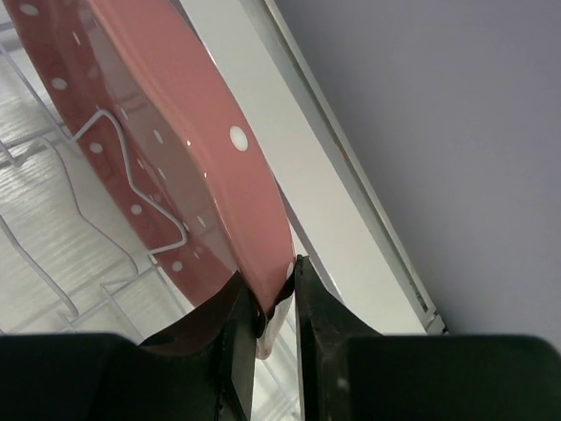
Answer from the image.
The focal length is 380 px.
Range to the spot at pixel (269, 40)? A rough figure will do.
0.36 metres
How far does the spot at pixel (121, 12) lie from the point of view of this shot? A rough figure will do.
0.10 metres
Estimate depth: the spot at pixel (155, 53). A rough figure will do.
0.10 metres
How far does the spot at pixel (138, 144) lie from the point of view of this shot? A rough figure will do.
0.19 metres
